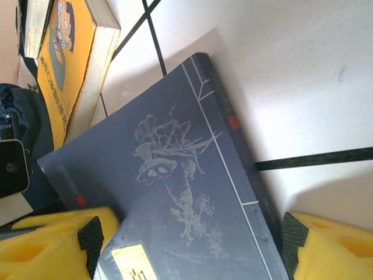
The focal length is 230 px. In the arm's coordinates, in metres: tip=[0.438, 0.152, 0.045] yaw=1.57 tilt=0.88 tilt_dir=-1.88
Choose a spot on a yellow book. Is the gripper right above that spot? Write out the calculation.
Yellow book: at (70, 64)
Spot straight below the gripper: (217, 214)
Gap right in the image ≈ -0.170 m
Gap up in the image ≈ 0.080 m
Image right, in the arm's axes = (cos(yaw), sin(yaw)) = (cos(1.57), sin(1.57)) = (0.001, 1.000)
Image up, in the arm's axes = (-sin(yaw), cos(yaw)) = (-1.000, 0.001)
Move = gap right × image right + gap up × image up = -0.170 × (0.001, 1.000) + 0.080 × (-1.000, 0.001) = (-0.080, -0.170) m
Goal = tip + move = (0.438, 0.152) + (-0.080, -0.170) = (0.358, -0.018) m
Length of the move = √((-0.080)² + (-0.170)²) = 0.188 m
Lined up (within 0.02 m)? 0.188 ≥ 0.02, so no
